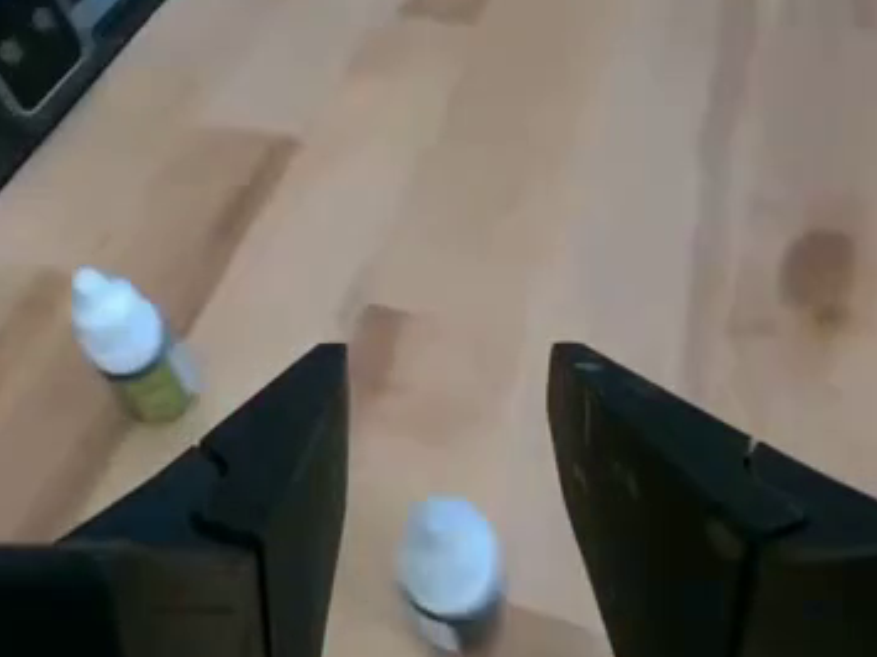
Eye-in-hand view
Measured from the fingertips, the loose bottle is 1.8 inches away.
